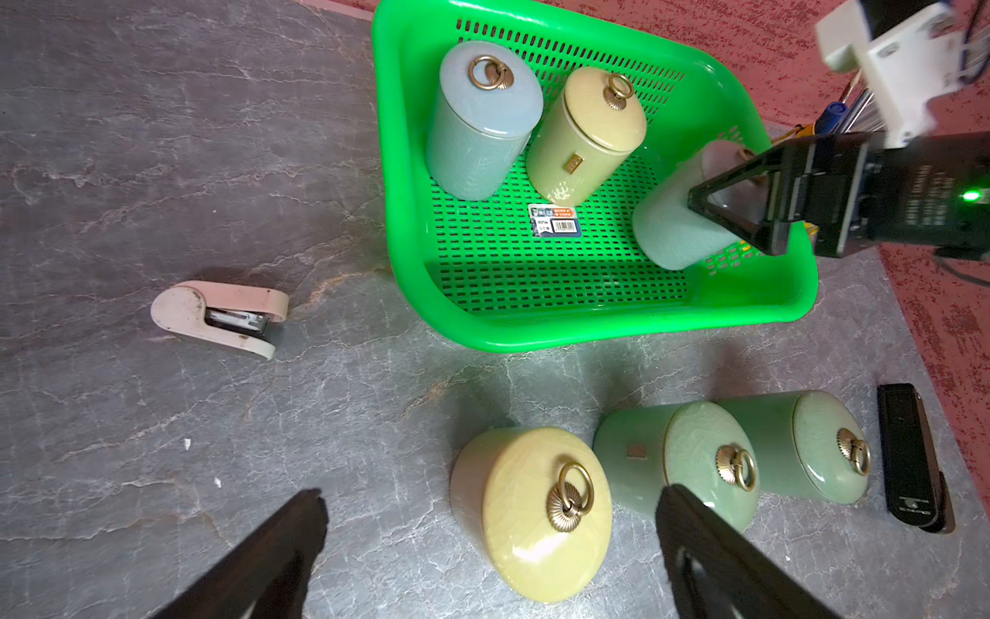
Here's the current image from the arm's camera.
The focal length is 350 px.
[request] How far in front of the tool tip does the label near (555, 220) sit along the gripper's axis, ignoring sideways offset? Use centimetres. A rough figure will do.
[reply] 29 cm
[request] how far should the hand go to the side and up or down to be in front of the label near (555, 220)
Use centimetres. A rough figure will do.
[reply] right 7 cm; up 0 cm
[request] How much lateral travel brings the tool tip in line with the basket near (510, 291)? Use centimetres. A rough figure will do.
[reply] right 2 cm
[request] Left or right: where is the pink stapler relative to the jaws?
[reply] left
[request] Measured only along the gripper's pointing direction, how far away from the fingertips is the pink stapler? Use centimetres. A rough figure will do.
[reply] 13 cm
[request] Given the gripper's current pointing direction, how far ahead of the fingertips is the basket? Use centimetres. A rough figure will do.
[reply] 22 cm
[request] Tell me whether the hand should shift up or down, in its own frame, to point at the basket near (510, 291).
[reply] down
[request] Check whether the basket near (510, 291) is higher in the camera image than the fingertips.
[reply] yes
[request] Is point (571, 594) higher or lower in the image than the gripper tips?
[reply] lower
